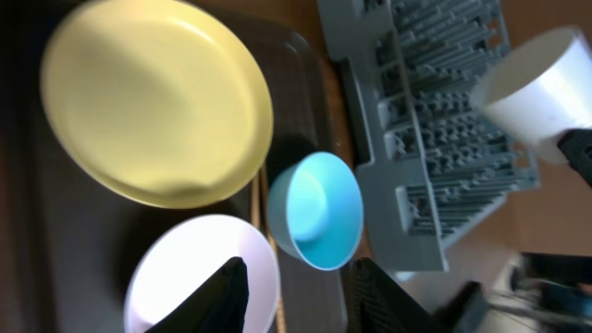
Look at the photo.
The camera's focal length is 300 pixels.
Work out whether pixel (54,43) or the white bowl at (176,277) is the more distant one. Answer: Of pixel (54,43) and the white bowl at (176,277), the one farther from the camera is the white bowl at (176,277).
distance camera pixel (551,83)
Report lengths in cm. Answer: The camera's distance to pixel (551,83) comes out to 20.0 cm.
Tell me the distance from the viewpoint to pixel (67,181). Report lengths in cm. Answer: Measured from the camera, pixel (67,181) is 21.9 cm away.
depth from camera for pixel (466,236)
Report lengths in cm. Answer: The z-distance from the camera to pixel (466,236) is 62.2 cm.
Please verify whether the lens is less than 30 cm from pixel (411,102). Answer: Nope
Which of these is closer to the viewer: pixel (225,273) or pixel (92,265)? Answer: Of pixel (225,273) and pixel (92,265), the one in front from the camera's view is pixel (225,273).
